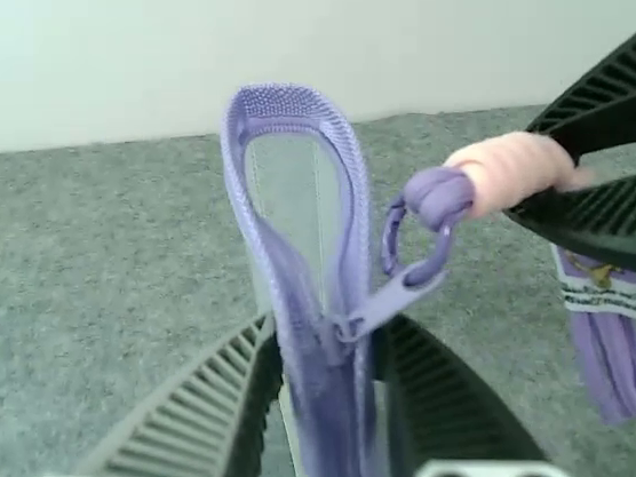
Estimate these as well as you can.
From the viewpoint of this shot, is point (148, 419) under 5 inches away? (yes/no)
Yes.
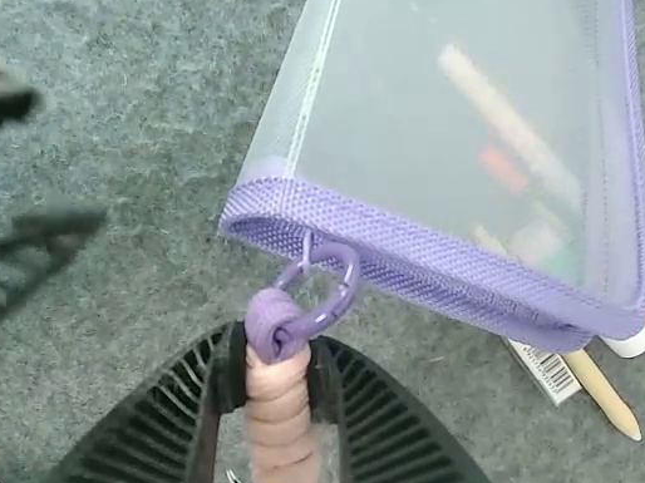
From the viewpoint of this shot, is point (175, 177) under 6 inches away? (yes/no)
No.
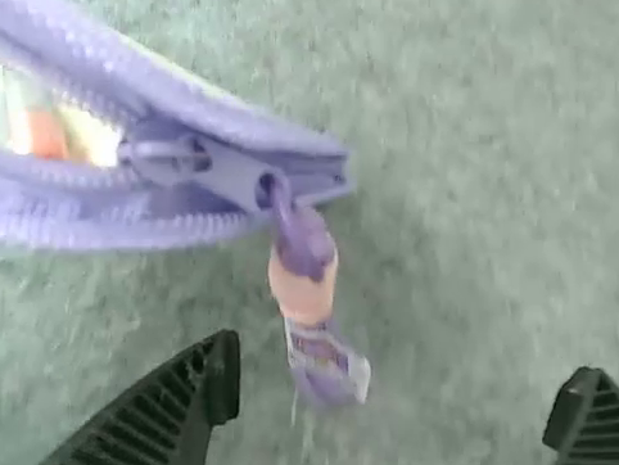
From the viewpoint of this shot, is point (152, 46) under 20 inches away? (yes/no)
Yes.
